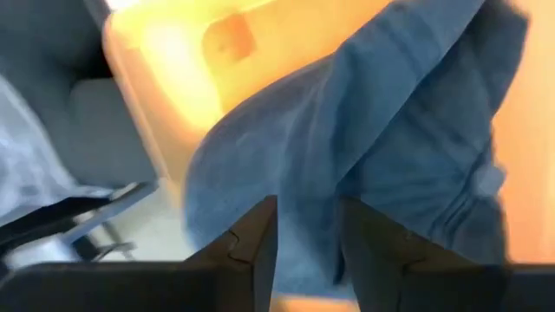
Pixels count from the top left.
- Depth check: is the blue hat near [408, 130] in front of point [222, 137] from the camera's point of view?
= Yes
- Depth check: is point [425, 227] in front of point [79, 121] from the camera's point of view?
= Yes
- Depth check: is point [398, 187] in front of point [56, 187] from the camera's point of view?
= Yes
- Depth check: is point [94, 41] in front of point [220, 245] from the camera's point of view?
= No
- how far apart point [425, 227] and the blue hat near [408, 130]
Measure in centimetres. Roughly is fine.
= 4
